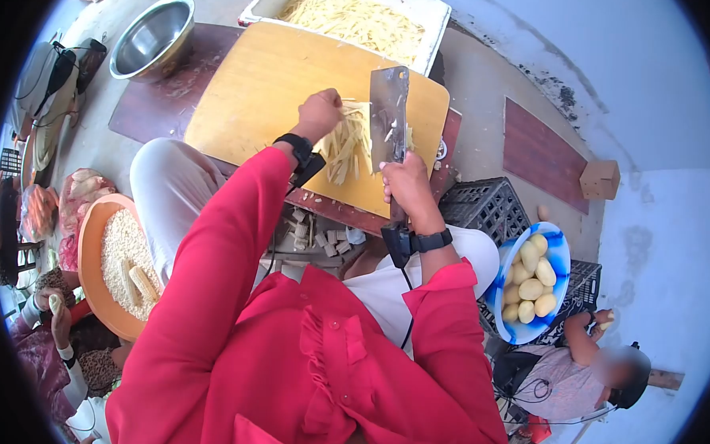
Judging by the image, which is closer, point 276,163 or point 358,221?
point 276,163

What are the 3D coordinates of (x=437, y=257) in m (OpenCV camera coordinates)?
(0.121, 0.053, 0.343)

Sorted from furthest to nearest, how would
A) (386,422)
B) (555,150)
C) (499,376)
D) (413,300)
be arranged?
(555,150) → (499,376) → (413,300) → (386,422)

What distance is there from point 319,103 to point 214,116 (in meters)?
0.282

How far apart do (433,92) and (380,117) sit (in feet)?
0.897

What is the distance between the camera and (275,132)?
1.720 ft

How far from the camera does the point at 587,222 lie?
1117mm

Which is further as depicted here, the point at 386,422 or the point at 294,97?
the point at 294,97

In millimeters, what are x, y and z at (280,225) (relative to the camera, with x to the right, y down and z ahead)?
(-243, 13, 779)

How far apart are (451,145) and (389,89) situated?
305 millimetres

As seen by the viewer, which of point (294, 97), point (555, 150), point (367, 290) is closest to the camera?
point (367, 290)

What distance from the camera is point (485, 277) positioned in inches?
15.31

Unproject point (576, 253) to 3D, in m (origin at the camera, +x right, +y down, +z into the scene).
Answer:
(1.415, 0.210, 1.081)

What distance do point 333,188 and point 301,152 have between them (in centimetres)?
18.0

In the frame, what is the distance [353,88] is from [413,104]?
154mm

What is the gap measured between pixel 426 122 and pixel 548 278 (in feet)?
1.938

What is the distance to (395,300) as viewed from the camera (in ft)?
1.380

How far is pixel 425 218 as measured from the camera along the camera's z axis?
335 mm

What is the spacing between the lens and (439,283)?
33.1 centimetres

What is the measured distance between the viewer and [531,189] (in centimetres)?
97.1

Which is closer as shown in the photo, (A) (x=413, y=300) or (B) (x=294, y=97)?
(A) (x=413, y=300)

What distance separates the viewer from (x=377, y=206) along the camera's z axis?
0.546 m

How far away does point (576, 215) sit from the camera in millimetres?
1080
